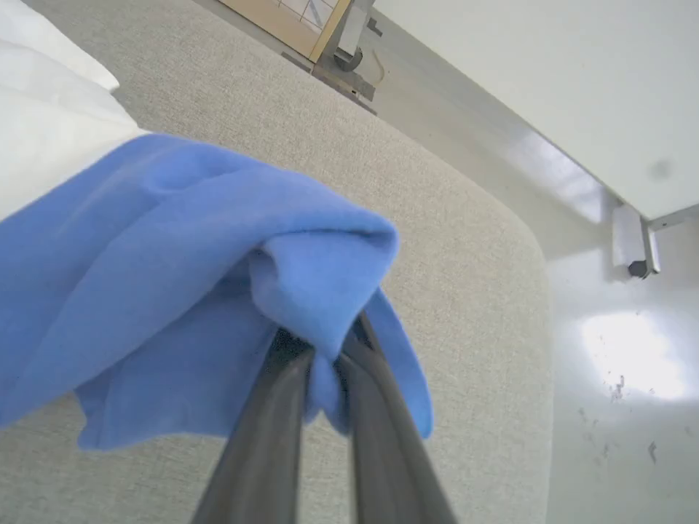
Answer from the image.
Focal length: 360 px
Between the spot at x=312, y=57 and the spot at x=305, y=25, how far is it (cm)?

6.7 cm

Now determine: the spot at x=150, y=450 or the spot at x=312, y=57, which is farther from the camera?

the spot at x=312, y=57

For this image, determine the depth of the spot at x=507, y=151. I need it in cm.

110.4 cm

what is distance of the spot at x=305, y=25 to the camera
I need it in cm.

71.9 cm

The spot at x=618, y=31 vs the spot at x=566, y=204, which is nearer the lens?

the spot at x=618, y=31

